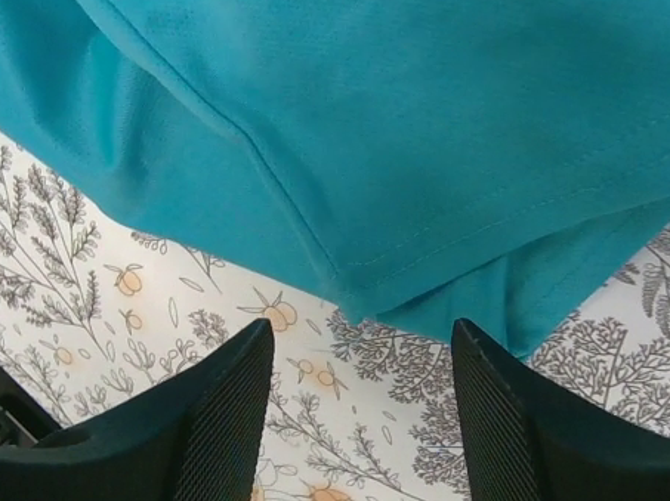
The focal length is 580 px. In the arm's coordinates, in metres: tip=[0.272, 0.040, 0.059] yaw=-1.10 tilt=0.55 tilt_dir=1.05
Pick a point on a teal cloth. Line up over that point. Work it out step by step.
Teal cloth: at (426, 110)
Spot straight below the gripper: (394, 279)
Error right in the image ≈ 0.008 m
Error up in the image ≈ 0.052 m
Image right, in the arm's axes = (cos(yaw), sin(yaw)) = (cos(-1.10), sin(-1.10)) = (0.454, -0.891)
Image up, in the arm's axes = (-sin(yaw), cos(yaw)) = (0.891, 0.454)
Move = error right · image right + error up · image up = 0.008 · (0.454, -0.891) + 0.052 · (0.891, 0.454) = (0.050, 0.016) m
Goal = tip + move = (0.272, 0.040) + (0.050, 0.016) = (0.322, 0.056) m
Distance to move = √(0.050² + 0.016²) = 0.052 m
Lined up before the move (within 0.02 m)? 0.052 ≥ 0.02, so no
